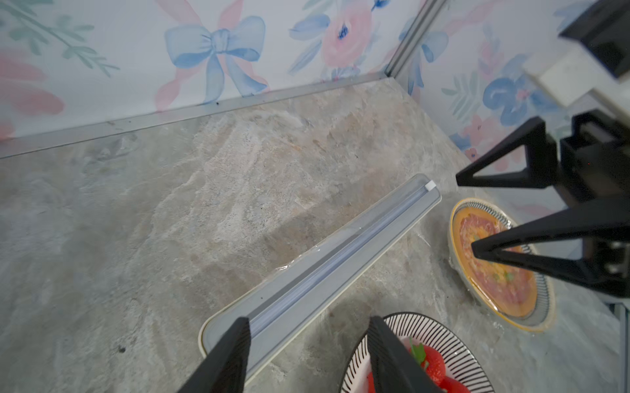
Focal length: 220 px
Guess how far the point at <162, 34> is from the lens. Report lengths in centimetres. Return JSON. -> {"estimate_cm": 26.4}
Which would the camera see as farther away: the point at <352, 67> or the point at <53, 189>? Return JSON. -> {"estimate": "point at <352, 67>"}
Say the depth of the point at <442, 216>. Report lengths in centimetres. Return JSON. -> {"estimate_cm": 41.1}
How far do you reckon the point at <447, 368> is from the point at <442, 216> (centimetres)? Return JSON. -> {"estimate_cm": 23.3}
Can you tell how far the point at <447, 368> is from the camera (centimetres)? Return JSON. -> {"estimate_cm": 26.3}
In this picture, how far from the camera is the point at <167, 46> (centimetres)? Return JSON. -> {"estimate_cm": 27.6}
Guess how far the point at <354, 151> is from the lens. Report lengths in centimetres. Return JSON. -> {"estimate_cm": 41.5}
